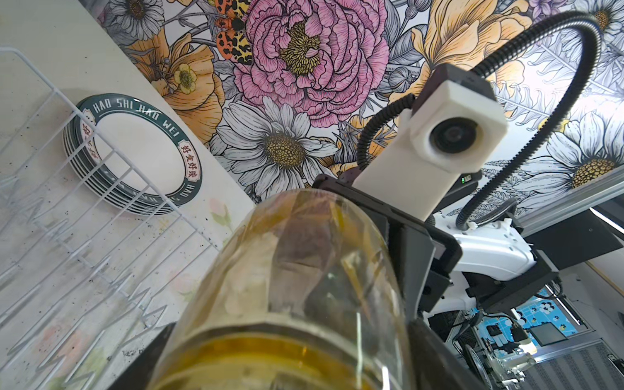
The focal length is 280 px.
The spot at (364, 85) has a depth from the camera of 0.64 m.
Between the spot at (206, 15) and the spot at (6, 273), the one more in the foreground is the spot at (6, 273).
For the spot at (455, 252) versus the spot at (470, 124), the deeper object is the spot at (455, 252).
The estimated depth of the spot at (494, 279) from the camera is 0.42 m.
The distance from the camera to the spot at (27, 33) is 0.39 m.
